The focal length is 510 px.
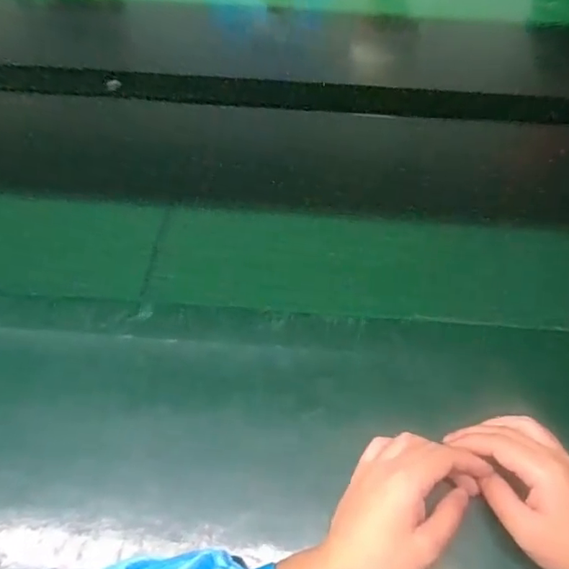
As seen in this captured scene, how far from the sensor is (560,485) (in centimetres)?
33.1

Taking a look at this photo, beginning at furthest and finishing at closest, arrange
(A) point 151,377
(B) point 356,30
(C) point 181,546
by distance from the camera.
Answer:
(B) point 356,30 → (A) point 151,377 → (C) point 181,546

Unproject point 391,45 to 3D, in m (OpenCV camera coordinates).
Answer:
(0.284, -0.626, 1.300)

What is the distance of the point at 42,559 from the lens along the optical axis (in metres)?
0.397

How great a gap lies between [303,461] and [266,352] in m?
0.098

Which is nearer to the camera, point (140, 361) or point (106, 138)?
point (140, 361)

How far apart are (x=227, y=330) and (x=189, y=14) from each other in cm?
114.7

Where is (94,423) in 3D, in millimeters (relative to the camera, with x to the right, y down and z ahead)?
(-150, 112, 439)

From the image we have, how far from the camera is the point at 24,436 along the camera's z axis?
1.441ft

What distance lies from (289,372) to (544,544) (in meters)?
0.231

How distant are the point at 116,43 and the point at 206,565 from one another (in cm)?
138.4

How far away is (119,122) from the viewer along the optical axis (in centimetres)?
87.1

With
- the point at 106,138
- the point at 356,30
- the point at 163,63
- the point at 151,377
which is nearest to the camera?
the point at 151,377

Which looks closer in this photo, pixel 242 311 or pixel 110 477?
pixel 110 477

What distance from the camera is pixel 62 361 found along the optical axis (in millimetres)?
466

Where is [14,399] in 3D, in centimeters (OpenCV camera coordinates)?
(-21.9, 9.4, 45.5)

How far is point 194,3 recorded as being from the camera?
1306mm

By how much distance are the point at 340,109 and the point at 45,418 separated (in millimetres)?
735

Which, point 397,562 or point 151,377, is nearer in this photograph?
point 397,562

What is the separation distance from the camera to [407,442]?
0.382m

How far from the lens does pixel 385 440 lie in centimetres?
39.4

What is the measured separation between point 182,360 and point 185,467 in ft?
0.295

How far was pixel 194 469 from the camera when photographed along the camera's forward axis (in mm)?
420
